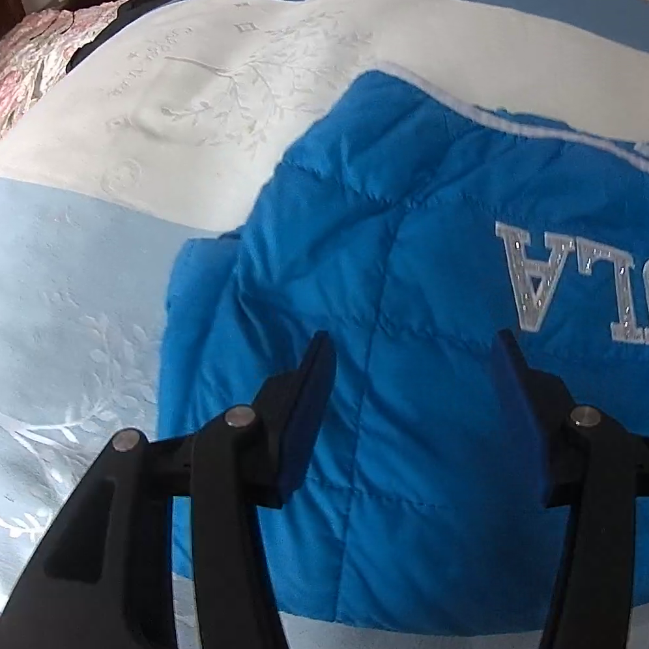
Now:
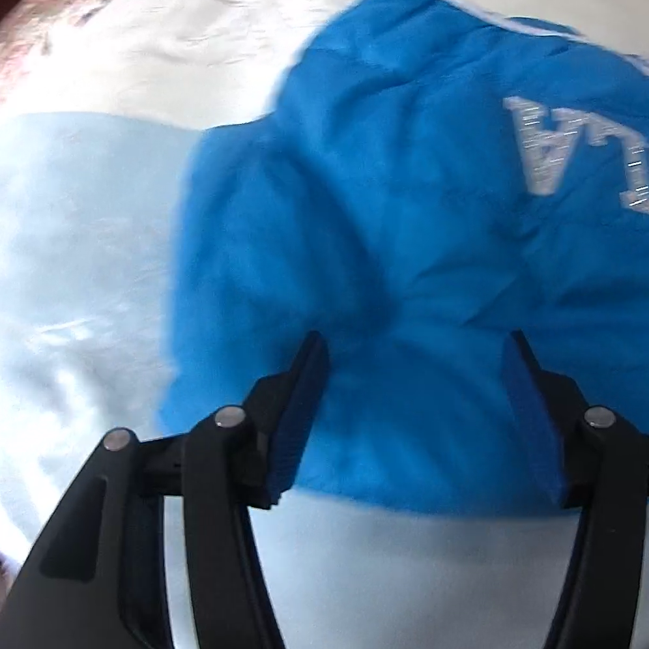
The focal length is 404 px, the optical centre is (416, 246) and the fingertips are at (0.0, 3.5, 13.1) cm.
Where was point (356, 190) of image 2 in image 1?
[335, 329]
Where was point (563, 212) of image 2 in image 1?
[550, 350]
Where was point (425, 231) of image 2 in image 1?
[406, 376]
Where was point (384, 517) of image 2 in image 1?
[371, 625]
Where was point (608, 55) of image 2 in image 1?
[601, 154]
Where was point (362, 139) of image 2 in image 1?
[343, 274]
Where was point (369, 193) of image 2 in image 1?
[349, 334]
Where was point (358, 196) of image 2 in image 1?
[337, 336]
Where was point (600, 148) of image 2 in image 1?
[589, 276]
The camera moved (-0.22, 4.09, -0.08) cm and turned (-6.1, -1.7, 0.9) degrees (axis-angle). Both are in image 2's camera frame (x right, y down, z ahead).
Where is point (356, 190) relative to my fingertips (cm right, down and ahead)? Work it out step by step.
Match in image 1: (335, 329)
Lens distortion: small
With the camera's turn undone = (335, 329) rotated by (6.1, 1.7, -0.9) degrees = (350, 286)
Disparity in y = 286 - 190 = 96 px
Pixels from centre = 286 - 246 = 40 px
Depth = (focal length * move down - pixels from centre * move ahead) / disparity = (404 * 4.09 - 40 * (-0.08)) / 96 = (1652.36 - (-3.2)) / 96 = 1655.56 / 96 = 17.2 cm
Right of the camera = (x - centre x) * depth / focal length = (356 - 416) * 17.2 / 404 = -2.6 cm
Down from the camera = (y - centre y) * depth / focal length = (190 - 246) * 17.2 / 404 = -2.4 cm
From the fingertips = (right, down, depth) - fingertips = (-2.6, -2.4, 17.2) - (0.0, 3.5, 13.1) = (-2.6, -5.9, 4.1) cm
Is that point where the fingertips would close? no
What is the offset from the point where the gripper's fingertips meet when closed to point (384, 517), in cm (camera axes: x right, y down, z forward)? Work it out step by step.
Match in image 1: (371, 625)
Lens distortion: too large to triangulate
Depth ~ 13.9 cm
Right of the camera ~ -1.3 cm
Down from the camera ~ 11.2 cm
From the fingertips = (right, down, depth) - fingertips = (-1.3, 11.2, 13.9) - (0.0, 3.5, 13.1) = (-1.3, 7.7, 0.8) cm
Is that point where the fingertips would close? no
